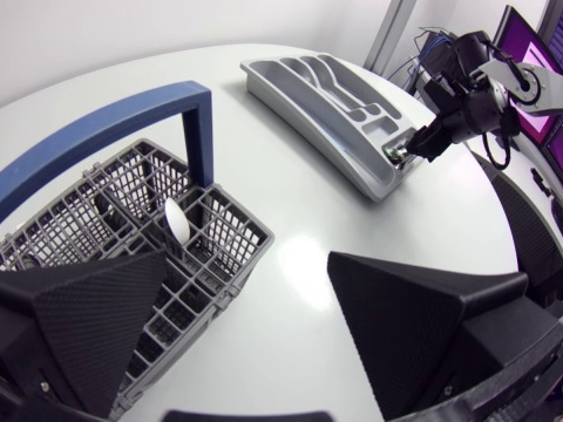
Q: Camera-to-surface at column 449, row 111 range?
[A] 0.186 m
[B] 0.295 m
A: B
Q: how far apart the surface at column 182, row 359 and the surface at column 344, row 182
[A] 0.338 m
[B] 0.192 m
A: A
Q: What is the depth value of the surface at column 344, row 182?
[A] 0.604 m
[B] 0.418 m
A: B
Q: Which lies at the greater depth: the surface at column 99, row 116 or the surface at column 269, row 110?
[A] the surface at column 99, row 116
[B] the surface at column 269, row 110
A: B
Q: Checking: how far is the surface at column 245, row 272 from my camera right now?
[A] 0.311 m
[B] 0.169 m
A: B
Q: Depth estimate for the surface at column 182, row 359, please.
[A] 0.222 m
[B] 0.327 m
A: A
